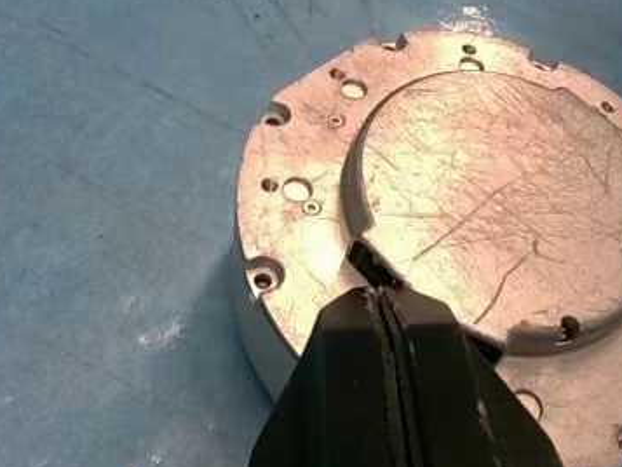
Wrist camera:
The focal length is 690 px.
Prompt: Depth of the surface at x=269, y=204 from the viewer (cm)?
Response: 11 cm.

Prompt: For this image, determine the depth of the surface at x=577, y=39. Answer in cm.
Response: Its depth is about 22 cm.

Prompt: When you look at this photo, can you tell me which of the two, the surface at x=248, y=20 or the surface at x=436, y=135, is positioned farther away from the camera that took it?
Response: That would be the surface at x=248, y=20.

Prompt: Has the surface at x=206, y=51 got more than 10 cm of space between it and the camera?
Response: Yes

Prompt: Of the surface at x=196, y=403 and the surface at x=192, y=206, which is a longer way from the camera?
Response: Looks like the surface at x=192, y=206.

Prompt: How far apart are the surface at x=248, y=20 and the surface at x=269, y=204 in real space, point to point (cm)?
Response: The distance is about 10 cm.

